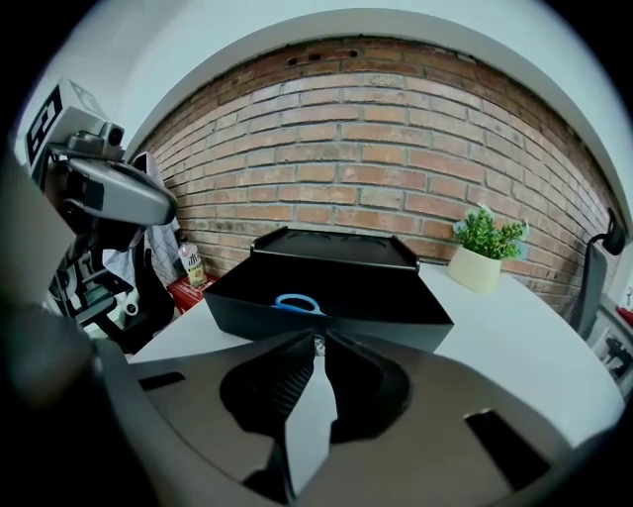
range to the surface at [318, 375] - 123 mm
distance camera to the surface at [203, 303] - 190 mm
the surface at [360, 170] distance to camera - 367 mm
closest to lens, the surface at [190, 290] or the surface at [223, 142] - The surface at [223, 142]
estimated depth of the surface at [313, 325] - 124 mm
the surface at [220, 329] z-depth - 150 mm
